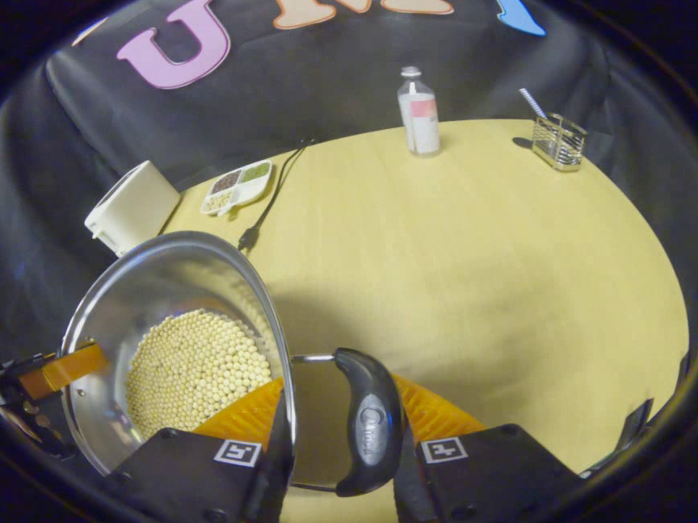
Query: Checking: how far is the spot at (511,375) from my camera right now?
Result: 18.7 cm.
Query: Can you tell me whether the spot at (195,105) or the spot at (246,387) is closer to the camera?
Result: The spot at (246,387).
Query: Which one's further back, the spot at (323,92) or the spot at (144,336)?
Result: The spot at (323,92).
Query: Find the depth of the spot at (132,215).
Result: 36.5 cm.
